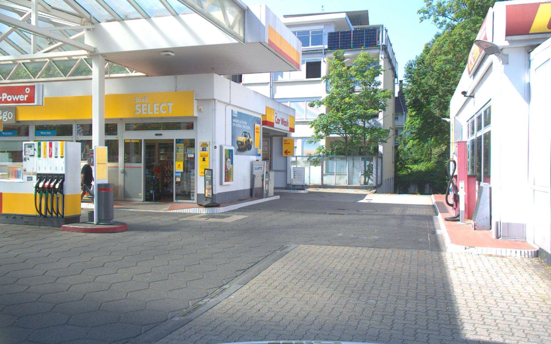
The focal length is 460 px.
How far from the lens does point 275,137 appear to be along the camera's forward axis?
25.5 meters

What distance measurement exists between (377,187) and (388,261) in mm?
22046

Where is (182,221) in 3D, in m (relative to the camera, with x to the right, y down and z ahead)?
(-2.56, 1.31, 12.25)

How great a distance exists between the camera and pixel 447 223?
37.7 ft

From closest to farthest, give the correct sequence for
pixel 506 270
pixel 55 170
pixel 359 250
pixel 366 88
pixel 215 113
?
pixel 506 270, pixel 359 250, pixel 55 170, pixel 215 113, pixel 366 88

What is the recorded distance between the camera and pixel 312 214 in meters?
14.3

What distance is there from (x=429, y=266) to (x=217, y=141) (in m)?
10.0

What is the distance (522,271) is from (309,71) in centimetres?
3257

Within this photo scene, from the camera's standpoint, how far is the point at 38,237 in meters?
9.43

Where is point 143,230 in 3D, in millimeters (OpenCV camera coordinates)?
(-3139, 1345, 10690)

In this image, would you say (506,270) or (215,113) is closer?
(506,270)

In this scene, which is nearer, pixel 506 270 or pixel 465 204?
pixel 506 270

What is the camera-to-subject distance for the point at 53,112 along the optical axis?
17111 mm

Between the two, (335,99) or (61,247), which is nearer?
(61,247)

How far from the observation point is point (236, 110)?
57.8 ft

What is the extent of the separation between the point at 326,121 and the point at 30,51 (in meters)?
16.8

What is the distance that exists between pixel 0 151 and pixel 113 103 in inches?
195

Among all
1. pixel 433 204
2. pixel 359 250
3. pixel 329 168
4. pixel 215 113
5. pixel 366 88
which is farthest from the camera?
pixel 329 168

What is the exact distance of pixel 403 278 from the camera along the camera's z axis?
646 cm

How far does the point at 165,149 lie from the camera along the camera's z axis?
2106 centimetres

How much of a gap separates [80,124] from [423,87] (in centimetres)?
2956

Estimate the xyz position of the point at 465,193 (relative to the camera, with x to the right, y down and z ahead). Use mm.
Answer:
(4966, 626, 12413)

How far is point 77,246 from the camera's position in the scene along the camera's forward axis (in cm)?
852
